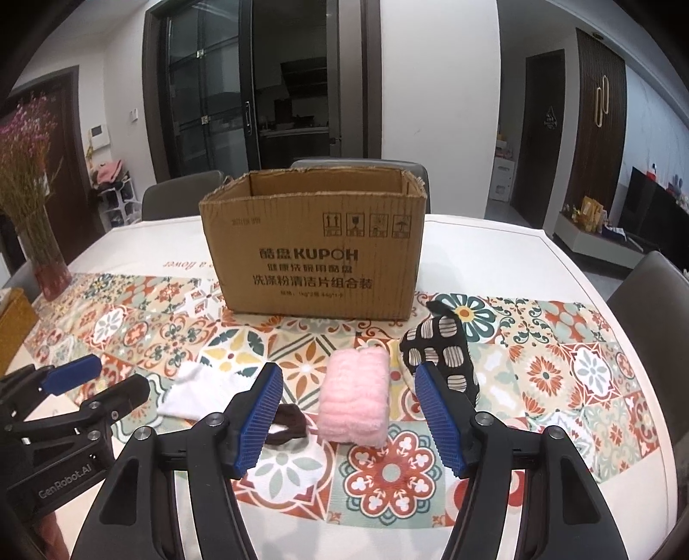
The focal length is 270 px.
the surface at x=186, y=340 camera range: 29.4cm
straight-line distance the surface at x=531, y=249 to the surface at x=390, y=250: 42.1cm
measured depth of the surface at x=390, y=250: 25.3cm
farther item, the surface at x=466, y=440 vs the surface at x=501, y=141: The surface at x=501, y=141
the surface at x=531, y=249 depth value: 47.1cm
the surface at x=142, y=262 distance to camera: 46.8cm
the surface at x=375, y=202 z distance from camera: 22.4cm
